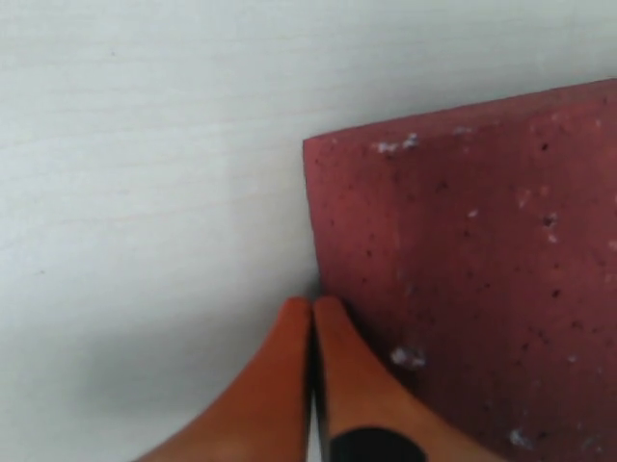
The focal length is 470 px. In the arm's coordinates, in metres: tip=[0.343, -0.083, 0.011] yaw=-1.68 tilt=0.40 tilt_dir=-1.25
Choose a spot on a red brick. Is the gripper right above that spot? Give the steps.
Red brick: pixel (466, 236)
Going straight down, the gripper lands at: (288, 306)
Gap right in the picture ~ 0.015 m
Gap up in the picture ~ 0.033 m
Picture right, in the arm's axes = (cos(yaw), sin(yaw)) = (cos(-1.68), sin(-1.68)) = (-0.109, -0.994)
Picture up, in the arm's axes = (-sin(yaw), cos(yaw)) = (0.994, -0.109)
Move = gap right * picture right + gap up * picture up = 0.015 * (-0.109, -0.994) + 0.033 * (0.994, -0.109) = (0.031, -0.019) m
Goal = tip + move = (0.343, -0.083) + (0.031, -0.019) = (0.374, -0.102) m
Length of the move = sqrt(0.031**2 + (-0.019)**2) = 0.036 m
Lined up (within 0.02 m)? 0.036 >= 0.02, so no
